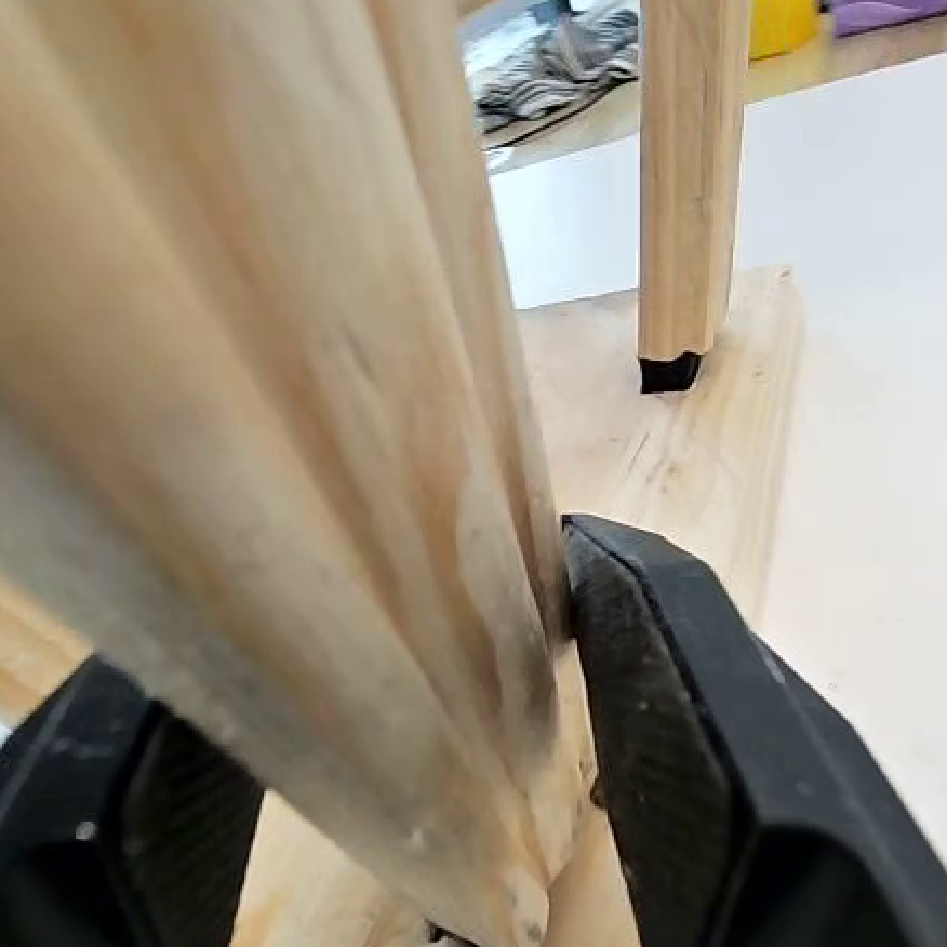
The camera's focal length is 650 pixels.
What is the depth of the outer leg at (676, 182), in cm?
16.2
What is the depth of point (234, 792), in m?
0.070
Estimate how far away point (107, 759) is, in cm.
5.8
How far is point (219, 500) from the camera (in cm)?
5.0
